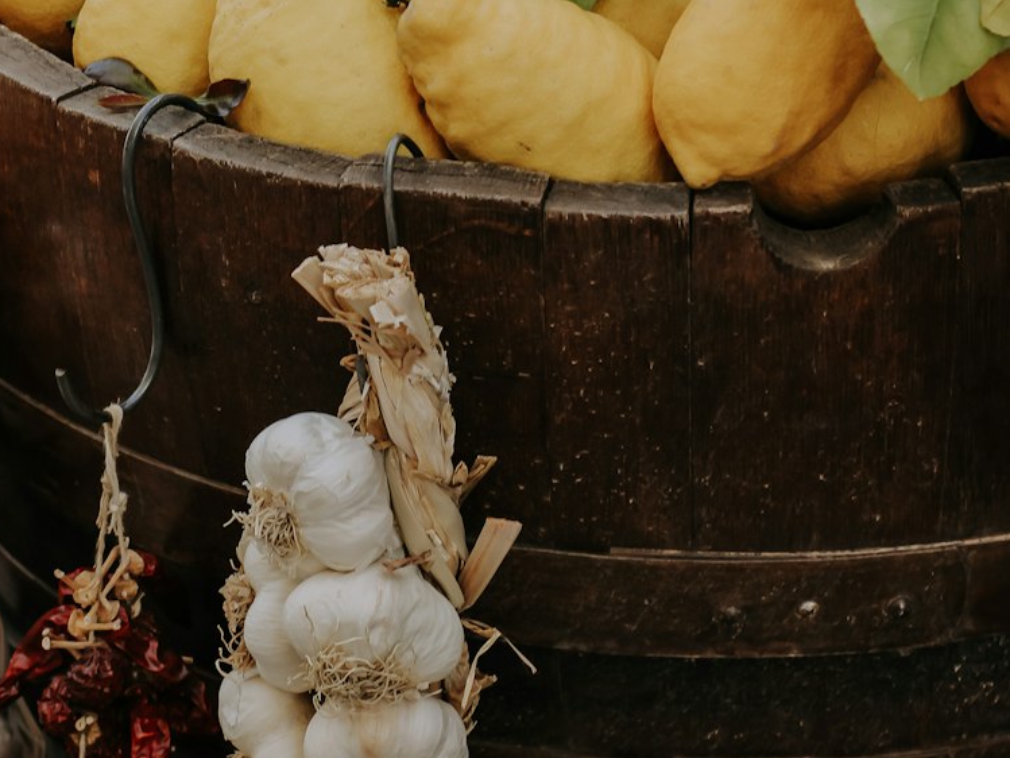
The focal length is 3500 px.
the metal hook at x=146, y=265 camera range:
100 centimetres
